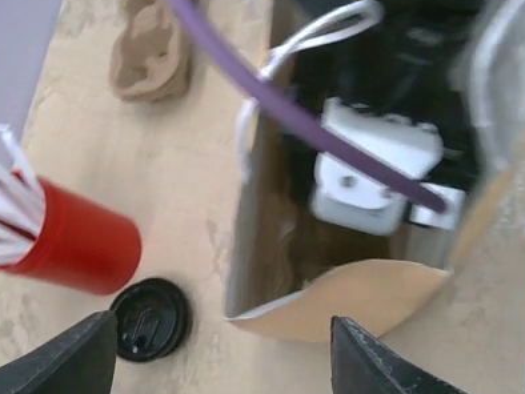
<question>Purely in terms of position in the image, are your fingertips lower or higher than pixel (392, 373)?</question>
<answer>Higher.</answer>
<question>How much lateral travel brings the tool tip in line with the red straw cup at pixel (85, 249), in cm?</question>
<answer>left 16.3</answer>
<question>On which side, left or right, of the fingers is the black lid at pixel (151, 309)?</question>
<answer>left</answer>
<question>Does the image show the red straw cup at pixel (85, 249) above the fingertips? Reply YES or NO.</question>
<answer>YES.</answer>
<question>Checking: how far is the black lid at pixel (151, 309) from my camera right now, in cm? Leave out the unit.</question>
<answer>56.6</answer>
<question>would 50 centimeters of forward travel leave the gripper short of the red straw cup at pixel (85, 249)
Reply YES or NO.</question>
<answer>NO.</answer>
